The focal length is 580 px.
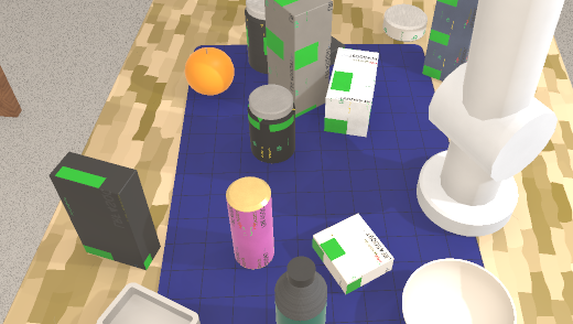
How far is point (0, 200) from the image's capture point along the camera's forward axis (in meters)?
1.851

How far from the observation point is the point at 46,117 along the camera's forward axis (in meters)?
2.093

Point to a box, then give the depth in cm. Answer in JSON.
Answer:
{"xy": [453, 21], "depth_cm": 93.2}

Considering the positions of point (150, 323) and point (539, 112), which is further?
point (150, 323)

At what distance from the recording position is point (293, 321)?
63.3 centimetres

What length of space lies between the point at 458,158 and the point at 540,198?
0.195 meters

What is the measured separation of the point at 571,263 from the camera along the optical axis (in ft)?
2.530

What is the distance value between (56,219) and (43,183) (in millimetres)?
1140

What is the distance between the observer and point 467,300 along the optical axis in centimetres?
73.2

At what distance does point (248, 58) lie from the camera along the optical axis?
1.051 metres

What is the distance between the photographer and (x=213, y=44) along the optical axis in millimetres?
1106

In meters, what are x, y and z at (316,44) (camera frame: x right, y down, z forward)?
(0.046, -0.180, 0.882)

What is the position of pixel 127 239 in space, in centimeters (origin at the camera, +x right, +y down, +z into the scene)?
(-19.5, 9.6, 73.5)

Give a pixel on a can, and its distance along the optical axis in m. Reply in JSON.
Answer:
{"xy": [251, 222], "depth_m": 0.693}

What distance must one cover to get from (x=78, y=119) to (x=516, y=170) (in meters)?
1.704

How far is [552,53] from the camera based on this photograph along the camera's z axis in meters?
1.083

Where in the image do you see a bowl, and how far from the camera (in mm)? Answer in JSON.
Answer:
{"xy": [458, 312], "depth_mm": 721}

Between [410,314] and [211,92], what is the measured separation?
0.491 m
